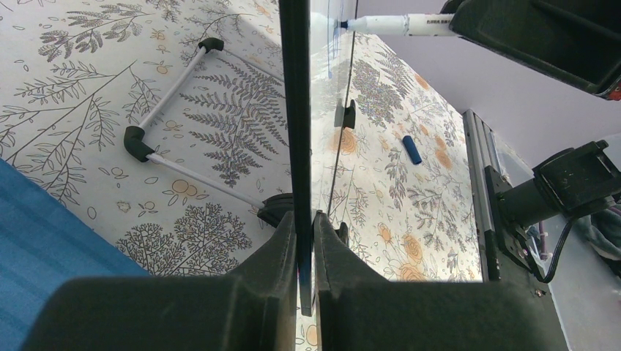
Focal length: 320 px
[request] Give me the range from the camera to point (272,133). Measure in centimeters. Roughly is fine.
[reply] 30
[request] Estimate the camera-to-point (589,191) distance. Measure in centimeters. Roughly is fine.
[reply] 40
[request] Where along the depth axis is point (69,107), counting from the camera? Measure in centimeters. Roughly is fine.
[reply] 20
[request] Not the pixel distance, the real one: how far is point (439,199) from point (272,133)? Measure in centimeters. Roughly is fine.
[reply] 25
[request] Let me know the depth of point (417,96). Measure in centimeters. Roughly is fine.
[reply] 59
